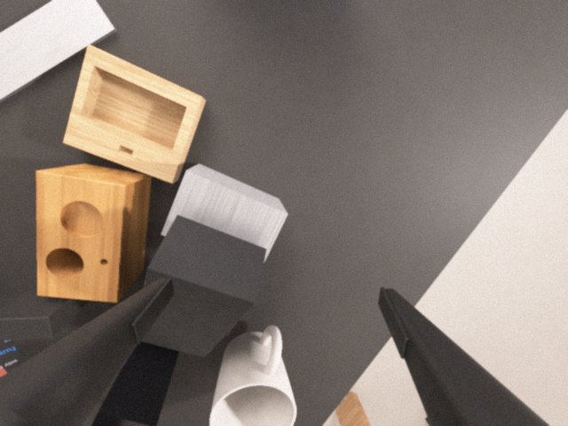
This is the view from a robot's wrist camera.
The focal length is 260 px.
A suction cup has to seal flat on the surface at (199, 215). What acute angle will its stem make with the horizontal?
About 90°.
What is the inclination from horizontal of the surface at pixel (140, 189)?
About 90°.
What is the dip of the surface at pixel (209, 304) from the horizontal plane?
About 32°.
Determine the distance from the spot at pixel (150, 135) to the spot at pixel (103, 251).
About 0.10 m.
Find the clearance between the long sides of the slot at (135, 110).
About 0.04 m.
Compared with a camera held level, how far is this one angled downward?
About 73°.
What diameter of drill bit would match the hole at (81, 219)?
About 0.03 m.
